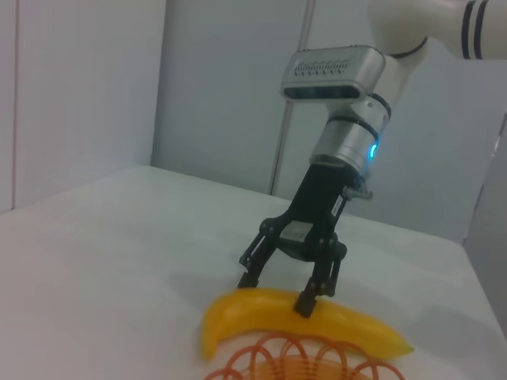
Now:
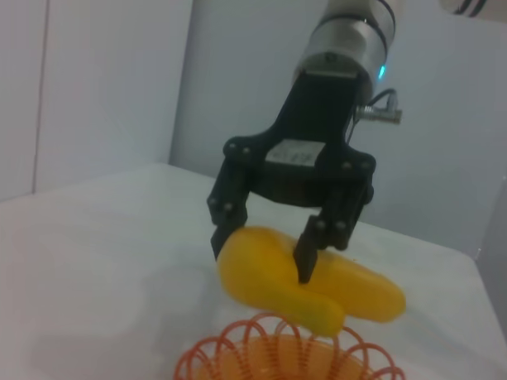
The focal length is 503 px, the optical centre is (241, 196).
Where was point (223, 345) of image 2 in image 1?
[230, 375]
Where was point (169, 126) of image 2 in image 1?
[150, 126]
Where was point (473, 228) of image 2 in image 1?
[461, 215]
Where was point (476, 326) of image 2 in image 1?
[474, 321]
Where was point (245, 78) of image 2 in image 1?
[225, 73]
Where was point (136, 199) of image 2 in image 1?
[121, 207]
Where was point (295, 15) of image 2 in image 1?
[274, 7]
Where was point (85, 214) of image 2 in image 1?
[71, 228]
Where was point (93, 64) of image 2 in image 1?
[69, 70]
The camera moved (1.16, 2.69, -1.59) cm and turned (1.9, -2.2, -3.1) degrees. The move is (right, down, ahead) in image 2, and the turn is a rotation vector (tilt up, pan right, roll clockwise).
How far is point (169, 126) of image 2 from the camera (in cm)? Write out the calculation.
Same point in image 1: (150, 126)
Lens distortion: small
Without the rotation = (150, 126) rotated by (-1.9, 2.2, 3.1) degrees = (174, 139)
Disparity in y = 139 - 126 = 13 px
Pixels from centre = 139 - 196 = -57 px
Depth = (focal length × move down - pixels from centre × move ahead) / disparity = (503 × 2.69 - (-57) × (-1.59)) / 13 = (1353.07 - 90.63) / 13 = 1262.44 / 13 = 97.1 cm
